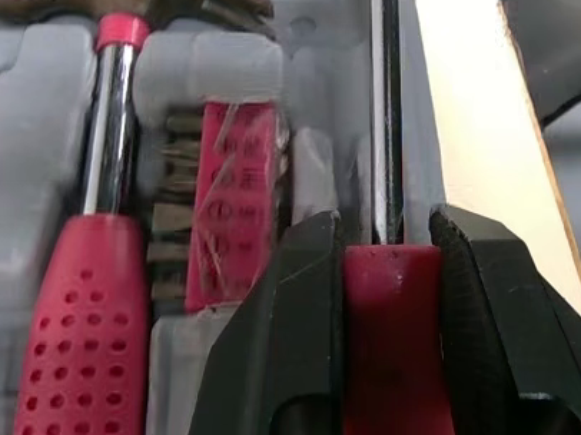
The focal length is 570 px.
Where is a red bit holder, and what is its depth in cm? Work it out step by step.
Location: (228, 198)
Opposite edges: (195, 203), (272, 212)
Size in the image = √((272 - 195)² + (212 - 203)²) = 78 px
Actual size ≈ 1.6 cm
Distance = focal length × actual size / size in the image = 570 × 1.6 / 78 = 11.7 cm
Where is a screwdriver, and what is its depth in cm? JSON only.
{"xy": [384, 55], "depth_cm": 10.5}
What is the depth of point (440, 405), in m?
0.08
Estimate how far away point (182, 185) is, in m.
0.12
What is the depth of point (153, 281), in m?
0.12
